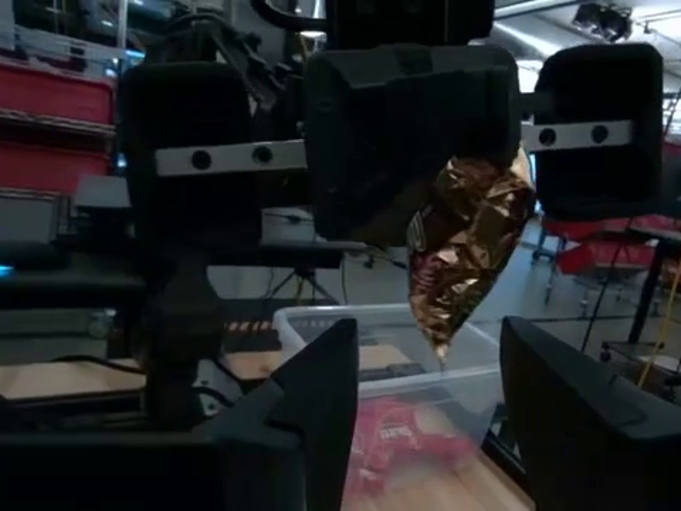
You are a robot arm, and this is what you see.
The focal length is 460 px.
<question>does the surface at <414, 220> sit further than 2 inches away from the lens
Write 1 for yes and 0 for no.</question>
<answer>1</answer>
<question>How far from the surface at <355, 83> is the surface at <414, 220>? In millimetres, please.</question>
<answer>53</answer>
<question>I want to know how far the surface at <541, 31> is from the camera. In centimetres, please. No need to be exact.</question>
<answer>479</answer>
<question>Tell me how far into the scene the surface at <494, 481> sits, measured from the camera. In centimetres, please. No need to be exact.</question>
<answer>52</answer>
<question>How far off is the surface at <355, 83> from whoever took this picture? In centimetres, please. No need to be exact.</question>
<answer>13</answer>
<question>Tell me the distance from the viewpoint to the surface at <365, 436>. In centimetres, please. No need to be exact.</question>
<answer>45</answer>
